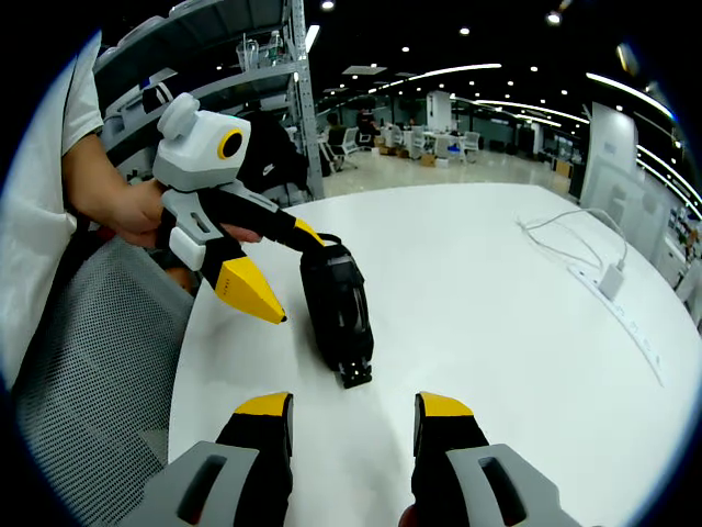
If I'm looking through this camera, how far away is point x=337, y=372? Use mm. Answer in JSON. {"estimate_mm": 186}
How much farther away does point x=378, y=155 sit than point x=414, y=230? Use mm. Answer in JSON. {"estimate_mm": 3885}
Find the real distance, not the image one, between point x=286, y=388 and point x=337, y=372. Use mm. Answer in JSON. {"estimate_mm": 46}
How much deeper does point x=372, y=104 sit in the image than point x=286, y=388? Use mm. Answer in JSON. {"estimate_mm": 4160}
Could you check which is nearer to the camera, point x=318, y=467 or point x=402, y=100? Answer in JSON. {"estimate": "point x=318, y=467"}
